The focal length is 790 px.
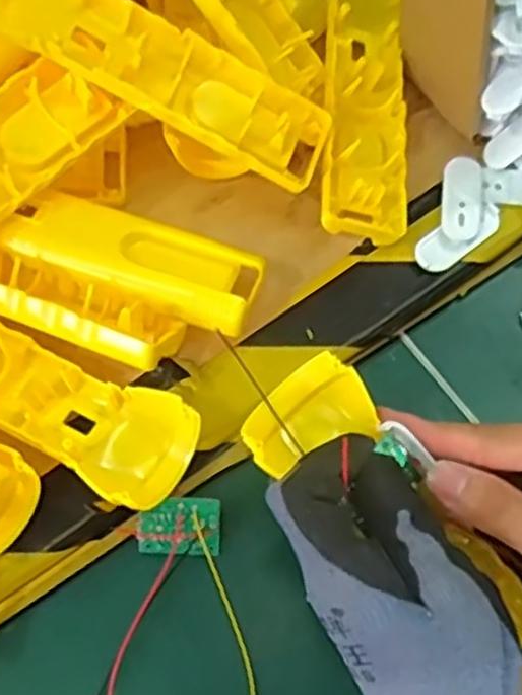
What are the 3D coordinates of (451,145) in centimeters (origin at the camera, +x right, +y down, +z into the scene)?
(9.8, -10.3, 41.3)

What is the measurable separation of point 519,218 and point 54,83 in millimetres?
228

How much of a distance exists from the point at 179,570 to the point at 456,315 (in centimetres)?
18.5

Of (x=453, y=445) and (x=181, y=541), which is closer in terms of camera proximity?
(x=453, y=445)

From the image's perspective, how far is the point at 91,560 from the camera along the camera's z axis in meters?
0.35

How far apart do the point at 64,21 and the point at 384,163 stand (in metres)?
0.16

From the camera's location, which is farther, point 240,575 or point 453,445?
point 240,575

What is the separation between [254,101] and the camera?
15.15 inches

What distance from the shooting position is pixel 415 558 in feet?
0.91

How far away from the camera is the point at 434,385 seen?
0.38 m

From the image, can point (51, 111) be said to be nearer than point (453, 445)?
No

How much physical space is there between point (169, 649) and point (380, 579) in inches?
4.54

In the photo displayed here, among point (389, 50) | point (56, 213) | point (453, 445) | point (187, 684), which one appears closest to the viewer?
point (453, 445)

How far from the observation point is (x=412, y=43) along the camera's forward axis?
0.41 m

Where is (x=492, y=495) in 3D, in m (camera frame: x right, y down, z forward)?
(0.088, 0.056, 0.291)

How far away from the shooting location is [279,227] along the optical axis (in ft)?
1.33

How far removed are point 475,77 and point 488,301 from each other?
104mm

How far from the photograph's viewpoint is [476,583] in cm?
27.4

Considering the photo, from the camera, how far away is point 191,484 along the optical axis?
354 millimetres

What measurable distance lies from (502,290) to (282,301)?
0.11 metres

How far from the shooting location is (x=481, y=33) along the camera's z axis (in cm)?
35.5

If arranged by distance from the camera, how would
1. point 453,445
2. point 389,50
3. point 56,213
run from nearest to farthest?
point 453,445 → point 56,213 → point 389,50

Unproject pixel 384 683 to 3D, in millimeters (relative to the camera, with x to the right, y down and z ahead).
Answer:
(45, 122, 272)
